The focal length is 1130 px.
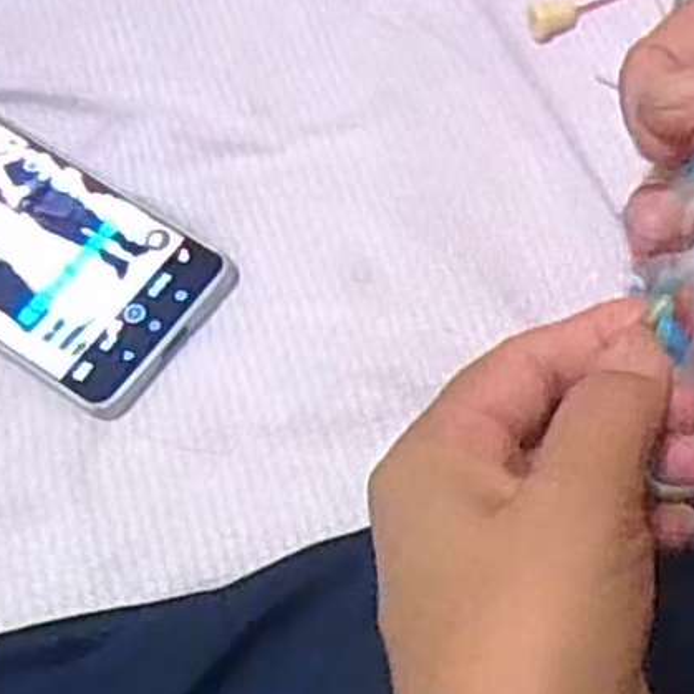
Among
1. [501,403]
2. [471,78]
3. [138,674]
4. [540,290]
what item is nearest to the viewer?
[501,403]

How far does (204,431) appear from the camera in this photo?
399 mm

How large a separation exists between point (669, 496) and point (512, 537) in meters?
0.066

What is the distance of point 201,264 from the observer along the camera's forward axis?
1.394ft

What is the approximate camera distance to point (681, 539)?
245 mm

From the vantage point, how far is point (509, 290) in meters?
0.415

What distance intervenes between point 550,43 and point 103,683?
12.18 inches

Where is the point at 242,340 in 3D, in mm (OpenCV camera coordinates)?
(-38, -2, 416)

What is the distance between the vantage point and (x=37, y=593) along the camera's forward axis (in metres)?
0.368

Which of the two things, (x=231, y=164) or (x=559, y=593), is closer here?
(x=559, y=593)

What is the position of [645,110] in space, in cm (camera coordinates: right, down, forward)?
(6.5, -5.2, 24.7)

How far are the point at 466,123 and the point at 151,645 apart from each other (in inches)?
9.46

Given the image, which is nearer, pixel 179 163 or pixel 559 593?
pixel 559 593

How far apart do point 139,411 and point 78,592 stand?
6.9 centimetres

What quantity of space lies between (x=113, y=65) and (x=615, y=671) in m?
0.359

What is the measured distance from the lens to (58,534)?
14.93 inches

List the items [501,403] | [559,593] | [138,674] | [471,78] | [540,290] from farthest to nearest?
1. [471,78]
2. [540,290]
3. [138,674]
4. [501,403]
5. [559,593]

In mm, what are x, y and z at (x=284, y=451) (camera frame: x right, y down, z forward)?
(-22, 37, 392)

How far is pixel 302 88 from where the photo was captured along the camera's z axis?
1.509 feet

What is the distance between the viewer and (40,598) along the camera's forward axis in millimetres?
367

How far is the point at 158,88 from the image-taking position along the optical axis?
18.28 inches

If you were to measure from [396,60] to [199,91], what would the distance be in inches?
3.17

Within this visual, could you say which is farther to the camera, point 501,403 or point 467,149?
point 467,149
